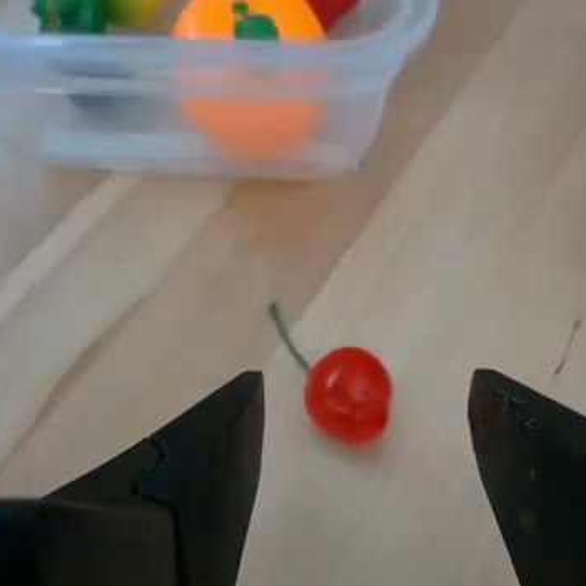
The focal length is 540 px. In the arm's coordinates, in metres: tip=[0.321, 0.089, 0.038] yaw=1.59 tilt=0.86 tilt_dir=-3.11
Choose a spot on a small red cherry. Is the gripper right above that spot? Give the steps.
Small red cherry: pixel (348, 396)
Spot straight below the gripper: (350, 441)
Error right in the picture ≈ -0.001 m
Error up in the picture ≈ 0.010 m
Picture right, in the arm's axes = (cos(yaw), sin(yaw)) = (cos(1.59), sin(1.59)) = (-0.019, 1.000)
Picture up, in the arm's axes = (-sin(yaw), cos(yaw)) = (-1.000, -0.019)
Move = error right × picture right + error up × picture up = -0.001 × (-0.019, 1.000) + 0.010 × (-1.000, -0.019) = (-0.010, -0.001) m
Goal = tip + move = (0.321, 0.089) + (-0.010, -0.001) = (0.311, 0.088) m
Distance to move = √((-0.010)² + (-0.001)²) = 0.010 m
Lined up (within 0.02 m)? 0.010 < 0.02, so yes
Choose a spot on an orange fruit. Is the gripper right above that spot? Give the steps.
Orange fruit: pixel (249, 75)
Spot straight below the gripper: (350, 441)
Error right in the picture ≈ -0.023 m
Error up in the picture ≈ 0.071 m
Picture right, in the arm's axes = (cos(yaw), sin(yaw)) = (cos(1.59), sin(1.59)) = (-0.019, 1.000)
Picture up, in the arm's axes = (-sin(yaw), cos(yaw)) = (-1.000, -0.019)
Move = error right × picture right + error up × picture up = -0.023 × (-0.019, 1.000) + 0.071 × (-1.000, -0.019) = (-0.071, -0.024) m
Goal = tip + move = (0.321, 0.089) + (-0.071, -0.024) = (0.250, 0.065) m
Distance to move = √((-0.071)² + (-0.024)²) = 0.075 m
Lined up (within 0.02 m)? 0.075 ≥ 0.02, so no
